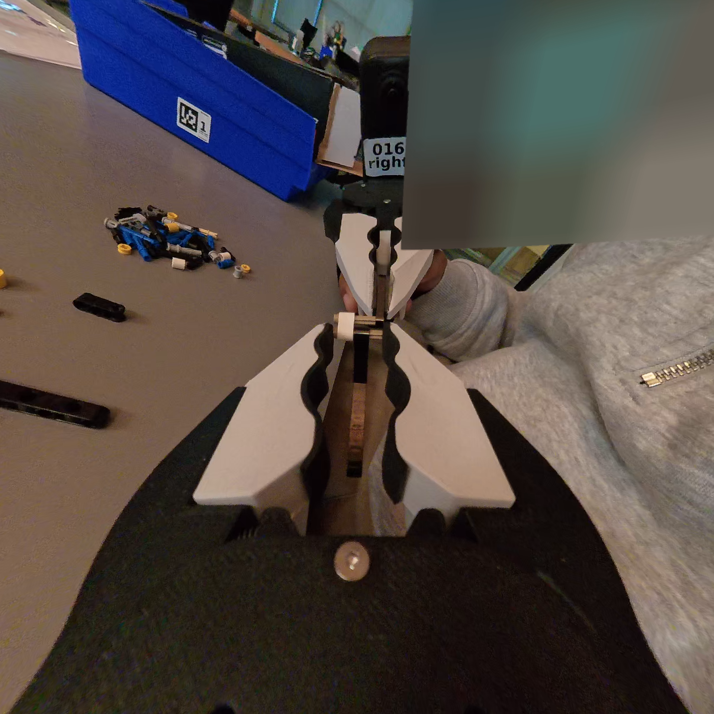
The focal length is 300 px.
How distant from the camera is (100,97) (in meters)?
0.35

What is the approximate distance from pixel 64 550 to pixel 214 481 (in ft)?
0.30

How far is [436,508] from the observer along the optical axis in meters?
0.07

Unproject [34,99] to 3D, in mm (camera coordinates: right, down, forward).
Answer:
(-305, -243, 283)

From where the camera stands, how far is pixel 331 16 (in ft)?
16.27

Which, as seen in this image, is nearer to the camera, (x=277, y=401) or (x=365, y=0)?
(x=277, y=401)

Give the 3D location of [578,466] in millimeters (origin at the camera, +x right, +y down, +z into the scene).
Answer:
(115, 57, 156)

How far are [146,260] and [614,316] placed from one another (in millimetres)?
308

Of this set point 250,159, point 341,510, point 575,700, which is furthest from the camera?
point 250,159

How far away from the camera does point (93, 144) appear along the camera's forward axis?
0.28 meters

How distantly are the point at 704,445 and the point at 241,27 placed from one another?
179.45 inches

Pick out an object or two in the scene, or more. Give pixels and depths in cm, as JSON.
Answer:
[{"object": "white bush", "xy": [344, 326], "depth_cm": 14.8}, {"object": "tabletop", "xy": [162, 347], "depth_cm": 17.8}, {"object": "black beam", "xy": [360, 357], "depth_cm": 15.8}]

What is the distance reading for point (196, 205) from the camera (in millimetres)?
296

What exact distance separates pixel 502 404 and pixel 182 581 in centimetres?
19.8

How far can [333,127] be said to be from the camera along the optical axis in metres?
0.39

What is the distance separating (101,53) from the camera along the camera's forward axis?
1.100ft

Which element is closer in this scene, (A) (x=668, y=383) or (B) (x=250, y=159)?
(A) (x=668, y=383)

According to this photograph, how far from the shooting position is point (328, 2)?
4861 mm
